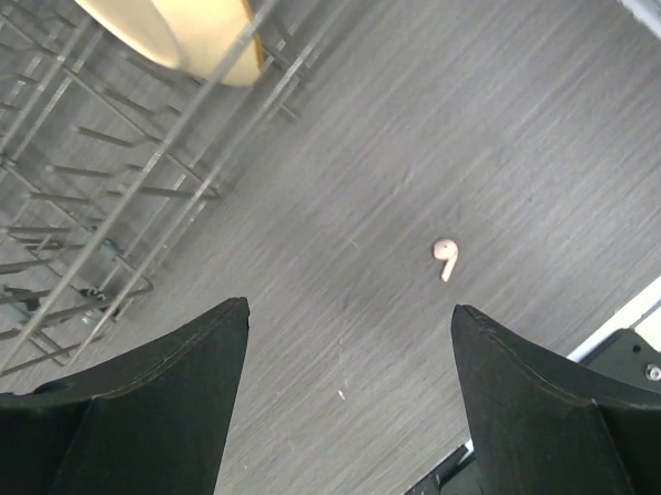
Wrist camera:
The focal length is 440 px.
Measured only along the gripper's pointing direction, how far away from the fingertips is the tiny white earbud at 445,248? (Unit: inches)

5.4 inches.

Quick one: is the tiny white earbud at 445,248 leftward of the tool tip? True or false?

False.

